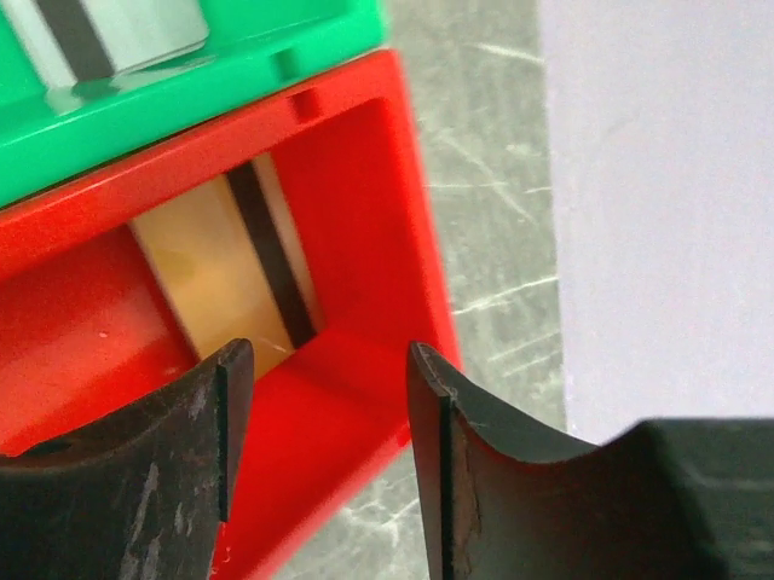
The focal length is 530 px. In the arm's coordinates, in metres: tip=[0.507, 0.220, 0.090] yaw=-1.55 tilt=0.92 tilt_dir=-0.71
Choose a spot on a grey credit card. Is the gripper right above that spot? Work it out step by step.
Grey credit card: pixel (88, 39)
Going straight down, the gripper lands at: (216, 306)
Error right in the picture ~ -0.036 m
Error up in the picture ~ 0.090 m
Picture right, in the arm's axes = (cos(yaw), sin(yaw)) = (cos(-1.55), sin(-1.55)) = (0.021, -1.000)
Picture up, in the arm's axes = (-sin(yaw), cos(yaw)) = (1.000, 0.021)
Move = error right * picture right + error up * picture up = -0.036 * (0.021, -1.000) + 0.090 * (1.000, 0.021) = (0.089, 0.038) m
Goal = tip + move = (0.507, 0.220) + (0.089, 0.038) = (0.596, 0.258) m
Distance to move = sqrt(0.089**2 + 0.038**2) = 0.097 m
Lined up (within 0.02 m)? 0.097 >= 0.02, so no
